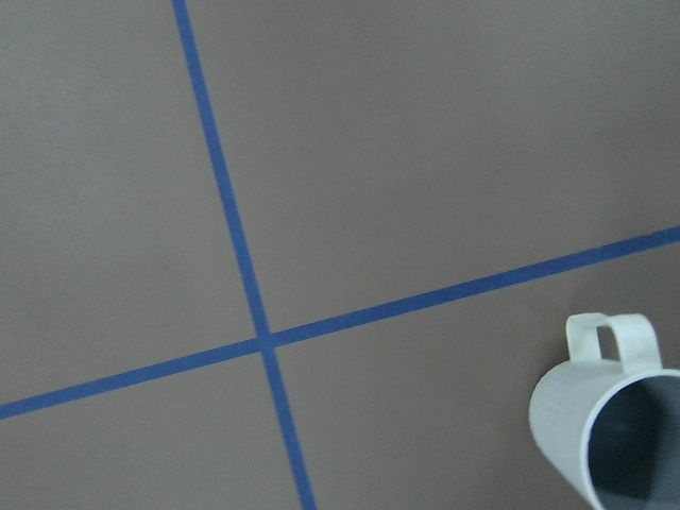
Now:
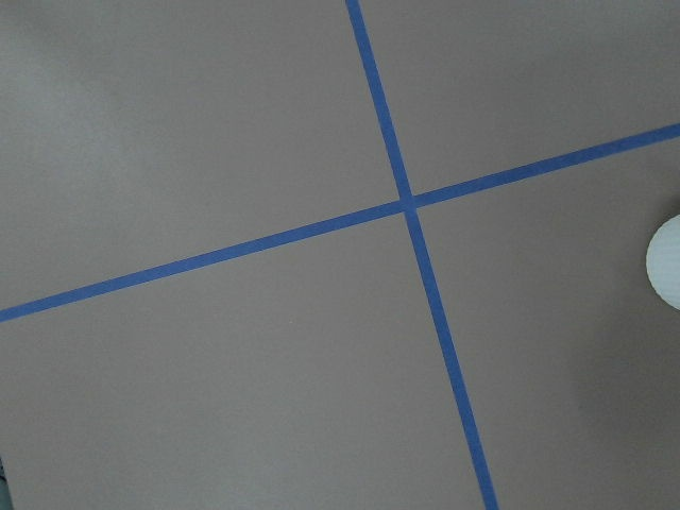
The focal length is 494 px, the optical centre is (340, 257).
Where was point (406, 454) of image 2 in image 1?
out of view
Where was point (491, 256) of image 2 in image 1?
[357, 405]
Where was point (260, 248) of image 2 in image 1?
[99, 390]
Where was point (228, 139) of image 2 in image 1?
[68, 265]
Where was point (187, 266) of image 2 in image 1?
[16, 410]
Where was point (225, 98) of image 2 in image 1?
[67, 218]
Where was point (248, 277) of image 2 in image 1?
[84, 425]
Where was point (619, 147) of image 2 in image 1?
[497, 282]
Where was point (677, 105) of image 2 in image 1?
[559, 237]
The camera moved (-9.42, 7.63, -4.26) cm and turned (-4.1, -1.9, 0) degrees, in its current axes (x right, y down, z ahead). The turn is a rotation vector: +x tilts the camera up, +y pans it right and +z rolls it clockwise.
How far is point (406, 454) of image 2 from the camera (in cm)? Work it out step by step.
Same point in image 1: out of view, so can't triangulate
Depth: about 38.7 cm
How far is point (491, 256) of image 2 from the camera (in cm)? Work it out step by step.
Same point in image 1: (357, 405)
Lens distortion: small
With the camera's turn undone = (357, 405) rotated by (4.1, 1.9, 0) degrees = (373, 367)
Shift in x = 373 - 491 = -118 px
Pixels from centre = 373 - 340 = 33 px
Depth = (focal length * move right - pixels from centre * move ahead) / shift = (494 * (-9.42) - 33 * (-4.26)) / (-118) = (-4653.48 - (-140.58)) / (-118) = -4512.9 / (-118) = 38.2 cm
